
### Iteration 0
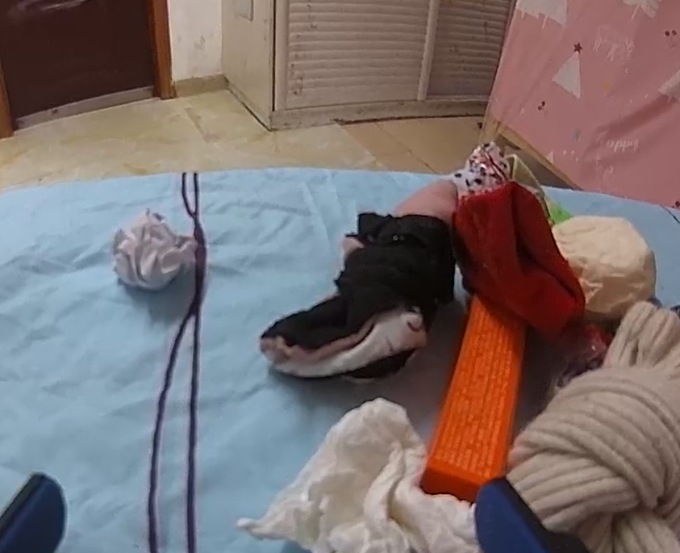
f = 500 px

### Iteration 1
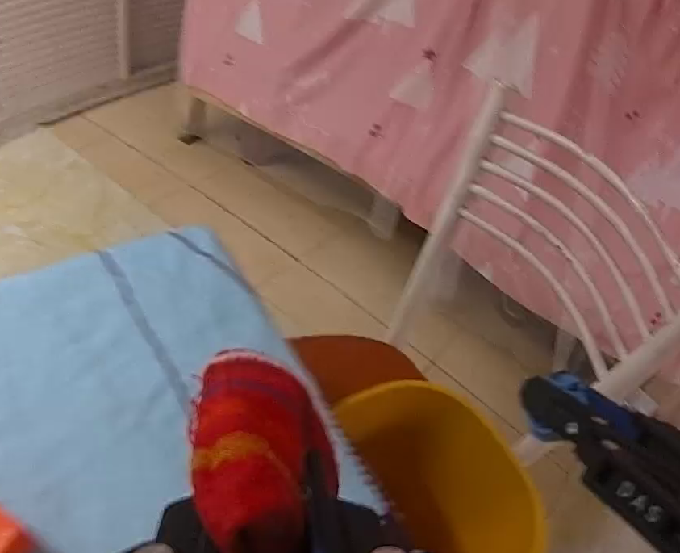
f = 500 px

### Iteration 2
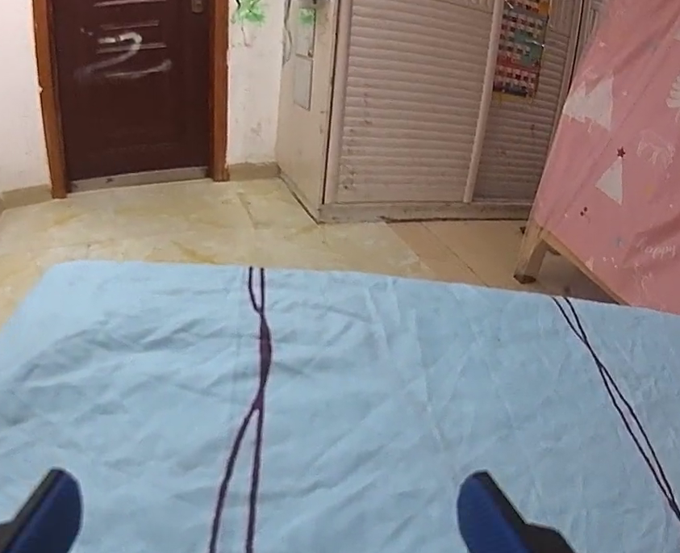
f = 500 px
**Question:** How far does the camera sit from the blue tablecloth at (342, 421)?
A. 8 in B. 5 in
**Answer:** A. 8 in

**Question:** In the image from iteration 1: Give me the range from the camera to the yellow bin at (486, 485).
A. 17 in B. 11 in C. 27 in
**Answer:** A. 17 in

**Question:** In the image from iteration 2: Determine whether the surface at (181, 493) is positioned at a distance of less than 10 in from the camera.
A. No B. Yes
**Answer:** B. Yes

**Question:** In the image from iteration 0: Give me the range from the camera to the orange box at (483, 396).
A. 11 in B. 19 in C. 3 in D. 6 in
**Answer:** D. 6 in

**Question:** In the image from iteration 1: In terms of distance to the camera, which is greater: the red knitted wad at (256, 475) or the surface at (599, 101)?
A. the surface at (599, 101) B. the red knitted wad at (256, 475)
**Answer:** A. the surface at (599, 101)

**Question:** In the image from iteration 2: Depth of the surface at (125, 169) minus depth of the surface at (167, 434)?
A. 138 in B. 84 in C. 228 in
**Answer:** B. 84 in

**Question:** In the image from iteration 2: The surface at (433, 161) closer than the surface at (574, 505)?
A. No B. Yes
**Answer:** A. No

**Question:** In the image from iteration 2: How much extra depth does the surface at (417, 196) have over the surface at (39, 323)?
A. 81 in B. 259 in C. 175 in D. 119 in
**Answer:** A. 81 in

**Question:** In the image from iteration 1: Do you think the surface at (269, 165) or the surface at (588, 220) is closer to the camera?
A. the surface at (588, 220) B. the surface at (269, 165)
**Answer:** A. the surface at (588, 220)

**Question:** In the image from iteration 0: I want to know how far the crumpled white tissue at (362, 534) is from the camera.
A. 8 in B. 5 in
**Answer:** B. 5 in

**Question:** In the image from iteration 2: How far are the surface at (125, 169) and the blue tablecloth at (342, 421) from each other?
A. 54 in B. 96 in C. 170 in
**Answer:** B. 96 in

